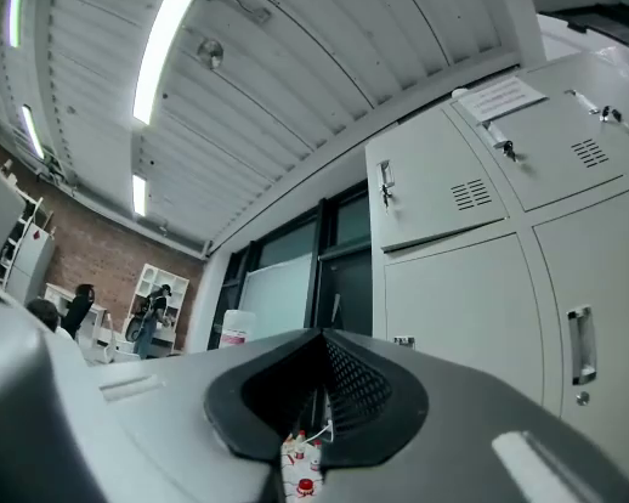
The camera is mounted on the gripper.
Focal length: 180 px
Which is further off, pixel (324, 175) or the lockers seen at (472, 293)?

Pixel (324, 175).

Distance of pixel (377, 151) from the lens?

0.523m.

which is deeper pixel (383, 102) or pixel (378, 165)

Pixel (383, 102).

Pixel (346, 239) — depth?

1.743m.

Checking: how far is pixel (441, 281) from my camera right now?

0.282m.

